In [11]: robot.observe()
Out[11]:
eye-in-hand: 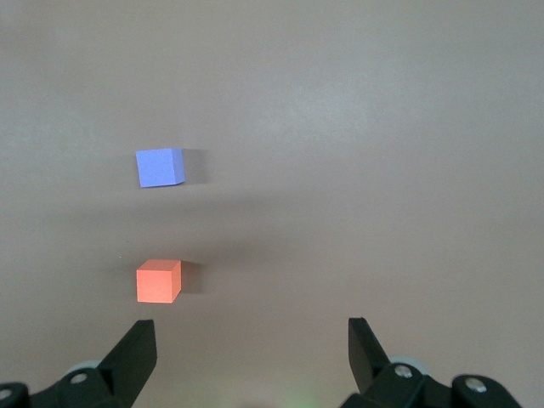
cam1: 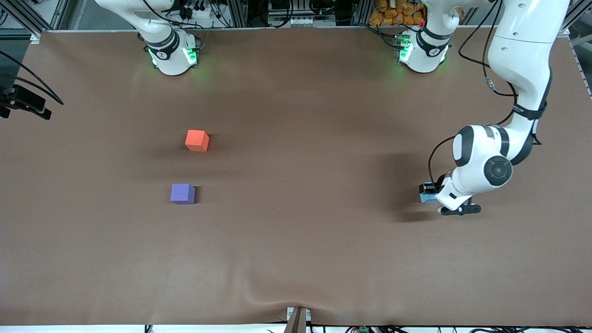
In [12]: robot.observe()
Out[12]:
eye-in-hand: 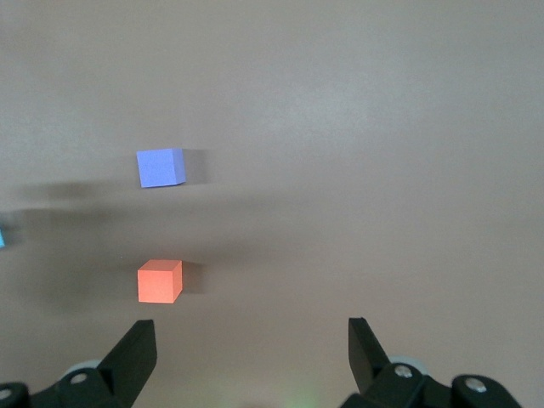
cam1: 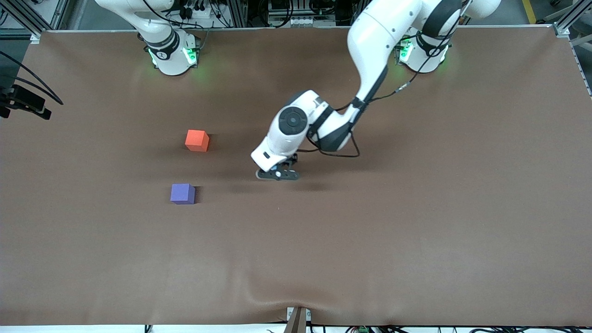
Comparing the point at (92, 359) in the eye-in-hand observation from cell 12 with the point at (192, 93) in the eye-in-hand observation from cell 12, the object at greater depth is the point at (92, 359) in the eye-in-hand observation from cell 12.
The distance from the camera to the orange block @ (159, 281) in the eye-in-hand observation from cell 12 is 0.57 m.
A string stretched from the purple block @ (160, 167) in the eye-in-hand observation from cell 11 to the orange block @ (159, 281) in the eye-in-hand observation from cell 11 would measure 0.20 m.
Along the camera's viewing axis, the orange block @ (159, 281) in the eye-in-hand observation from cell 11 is 0.57 m out.
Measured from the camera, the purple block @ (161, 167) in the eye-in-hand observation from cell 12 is 0.54 m away.
